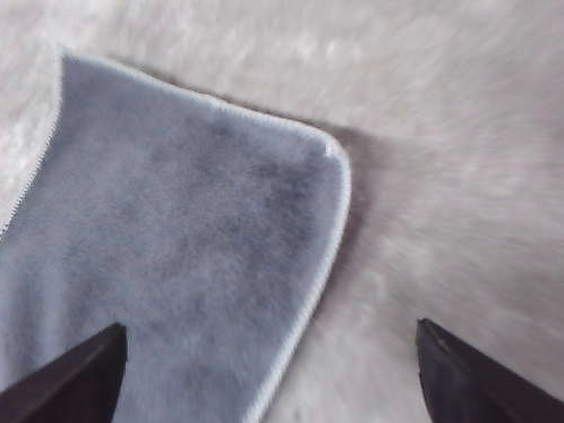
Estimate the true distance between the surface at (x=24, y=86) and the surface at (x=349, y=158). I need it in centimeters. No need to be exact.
32

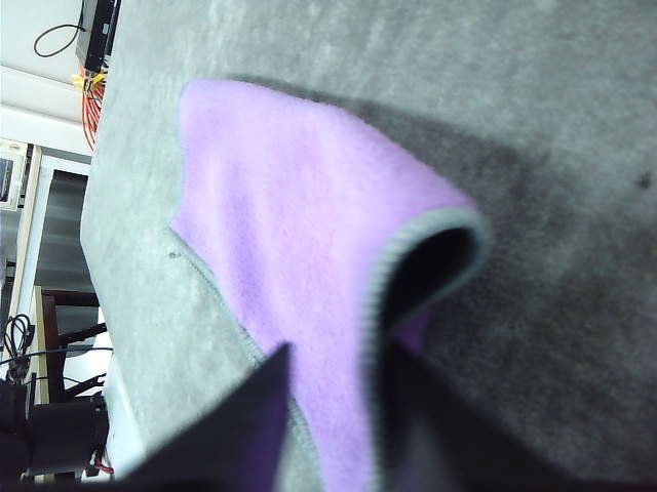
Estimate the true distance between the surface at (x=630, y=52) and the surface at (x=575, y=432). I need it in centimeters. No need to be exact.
8

